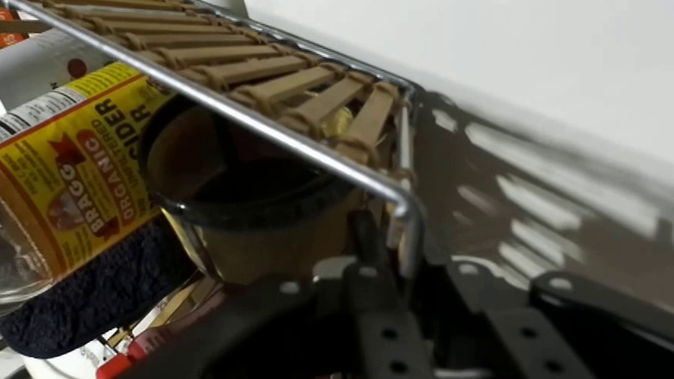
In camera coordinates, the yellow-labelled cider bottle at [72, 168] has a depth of 0.216 meters.
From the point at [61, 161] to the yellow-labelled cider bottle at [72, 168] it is 0.005 meters.
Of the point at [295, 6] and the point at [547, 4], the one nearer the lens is the point at [547, 4].
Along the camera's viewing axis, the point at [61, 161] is 0.214 meters out.
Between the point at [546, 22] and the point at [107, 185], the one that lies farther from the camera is the point at [107, 185].
